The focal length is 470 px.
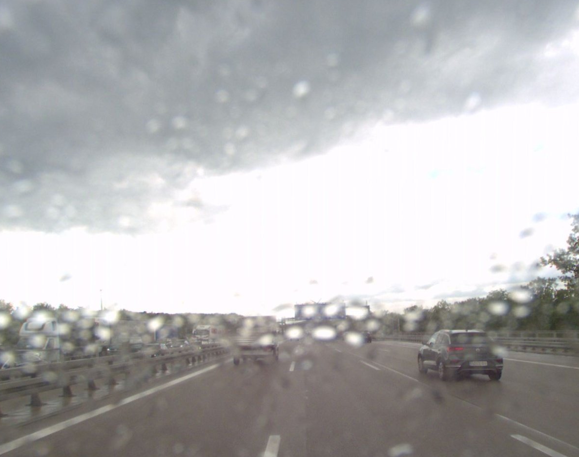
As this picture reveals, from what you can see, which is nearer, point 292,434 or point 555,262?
point 292,434

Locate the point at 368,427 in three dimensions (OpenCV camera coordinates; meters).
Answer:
(1.24, 3.08, 6.96)

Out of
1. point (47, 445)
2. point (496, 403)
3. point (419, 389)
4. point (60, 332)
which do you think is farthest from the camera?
point (60, 332)

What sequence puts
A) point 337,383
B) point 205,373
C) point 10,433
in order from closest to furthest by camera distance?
point 10,433 → point 337,383 → point 205,373

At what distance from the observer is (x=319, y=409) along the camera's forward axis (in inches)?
336

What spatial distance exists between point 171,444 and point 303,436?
6.04 ft

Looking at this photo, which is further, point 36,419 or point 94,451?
point 36,419

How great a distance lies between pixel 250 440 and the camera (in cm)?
618

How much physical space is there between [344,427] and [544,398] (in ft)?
17.5

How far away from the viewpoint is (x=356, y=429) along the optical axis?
6.81m

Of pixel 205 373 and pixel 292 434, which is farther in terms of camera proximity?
pixel 205 373

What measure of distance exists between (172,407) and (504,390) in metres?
8.07

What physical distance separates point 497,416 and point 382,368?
1057 centimetres

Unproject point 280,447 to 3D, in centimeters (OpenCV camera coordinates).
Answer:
(-12, 280, 572)

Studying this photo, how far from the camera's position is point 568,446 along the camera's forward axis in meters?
5.51

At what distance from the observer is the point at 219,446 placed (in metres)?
5.96

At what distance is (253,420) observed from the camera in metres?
7.63

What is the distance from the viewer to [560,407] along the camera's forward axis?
8.36 meters

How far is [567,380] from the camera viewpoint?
12978 millimetres

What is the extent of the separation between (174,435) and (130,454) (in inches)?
41.5

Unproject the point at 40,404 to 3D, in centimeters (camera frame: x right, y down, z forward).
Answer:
(-514, 358, 936)

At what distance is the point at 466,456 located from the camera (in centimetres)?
520

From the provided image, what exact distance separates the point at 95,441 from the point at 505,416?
6608 mm
